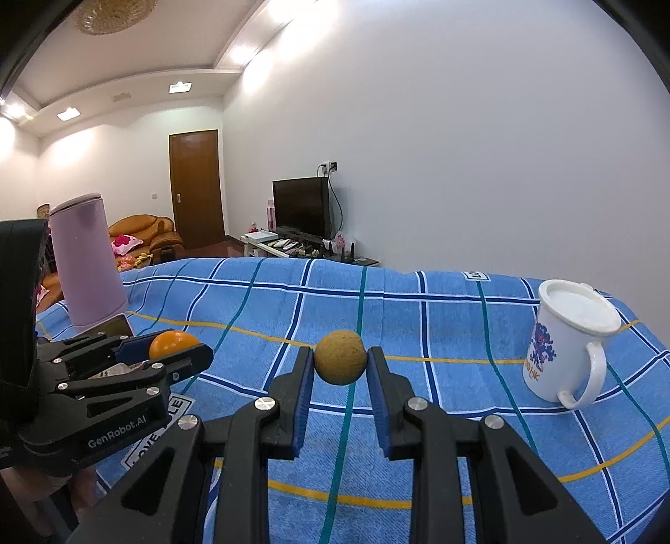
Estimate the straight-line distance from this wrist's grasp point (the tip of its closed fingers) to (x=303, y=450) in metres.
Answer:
0.094

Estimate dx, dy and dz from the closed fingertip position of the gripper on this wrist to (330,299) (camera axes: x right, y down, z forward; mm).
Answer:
(-11, -23, 190)

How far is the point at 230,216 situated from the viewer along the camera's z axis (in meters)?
3.878

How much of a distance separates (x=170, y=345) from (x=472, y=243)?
4.145 feet

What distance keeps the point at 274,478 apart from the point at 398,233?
1452 mm

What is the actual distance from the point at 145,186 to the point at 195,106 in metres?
1.618

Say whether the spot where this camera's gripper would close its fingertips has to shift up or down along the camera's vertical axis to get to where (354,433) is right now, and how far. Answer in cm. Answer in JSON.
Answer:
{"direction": "down", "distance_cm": 7.6}

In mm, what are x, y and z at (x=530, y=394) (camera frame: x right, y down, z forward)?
(192, 105, 187)

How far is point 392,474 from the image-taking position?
0.140 m

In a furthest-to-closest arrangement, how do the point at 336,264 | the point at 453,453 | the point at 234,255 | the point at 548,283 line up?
the point at 234,255 → the point at 336,264 → the point at 548,283 → the point at 453,453

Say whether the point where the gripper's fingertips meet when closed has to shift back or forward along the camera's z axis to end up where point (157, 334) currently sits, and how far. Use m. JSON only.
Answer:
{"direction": "forward", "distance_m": 0.025}

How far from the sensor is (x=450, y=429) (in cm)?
6.2

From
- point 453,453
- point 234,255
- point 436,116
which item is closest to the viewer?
point 453,453

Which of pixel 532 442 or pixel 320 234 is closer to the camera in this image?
pixel 532 442

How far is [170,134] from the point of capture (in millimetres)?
2998

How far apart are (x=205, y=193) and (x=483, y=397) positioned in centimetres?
460.0

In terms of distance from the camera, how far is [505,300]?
27.4cm

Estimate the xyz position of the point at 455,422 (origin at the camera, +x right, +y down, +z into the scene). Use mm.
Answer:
(39, 44, 70)

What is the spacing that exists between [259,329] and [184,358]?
162 millimetres

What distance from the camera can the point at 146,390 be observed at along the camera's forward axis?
0.292 ft

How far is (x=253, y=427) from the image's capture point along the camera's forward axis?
6.5 cm

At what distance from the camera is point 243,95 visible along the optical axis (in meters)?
2.622

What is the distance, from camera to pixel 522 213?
2.857ft

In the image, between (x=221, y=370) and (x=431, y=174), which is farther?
(x=431, y=174)

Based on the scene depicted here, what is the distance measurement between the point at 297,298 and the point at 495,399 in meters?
0.256

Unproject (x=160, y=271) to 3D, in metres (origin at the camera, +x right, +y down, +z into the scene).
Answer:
(-0.330, -0.032, 0.397)

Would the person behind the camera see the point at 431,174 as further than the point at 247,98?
No
